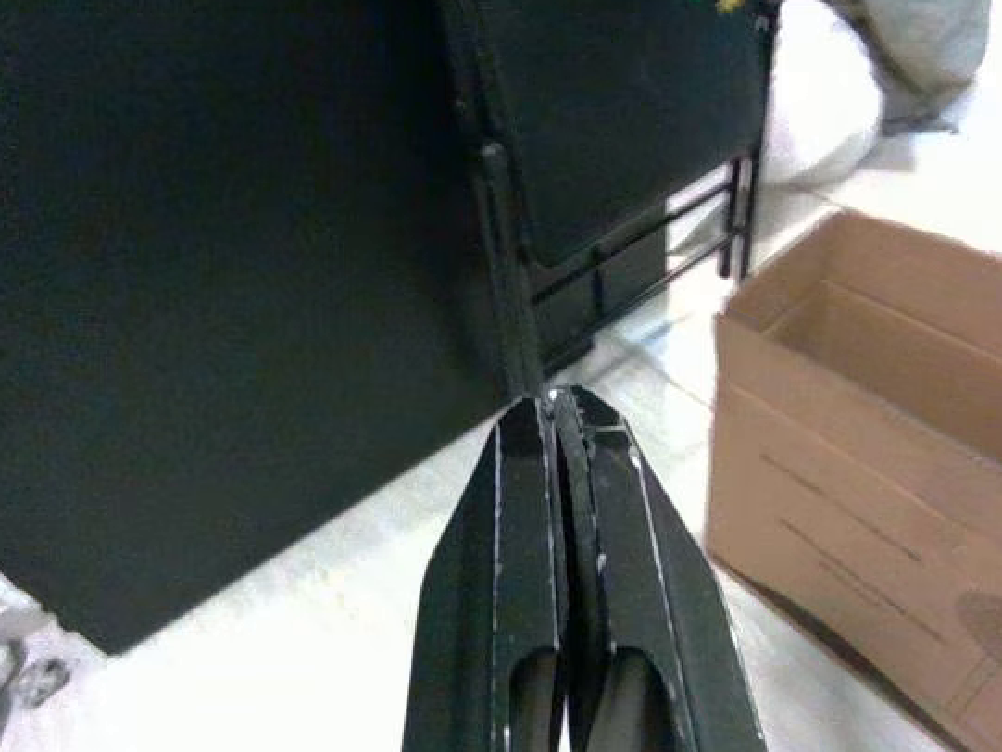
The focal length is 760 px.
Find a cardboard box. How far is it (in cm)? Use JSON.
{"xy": [897, 463], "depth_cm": 52.5}
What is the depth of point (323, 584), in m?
0.97
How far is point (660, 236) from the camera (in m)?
1.08
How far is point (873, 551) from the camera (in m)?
0.61
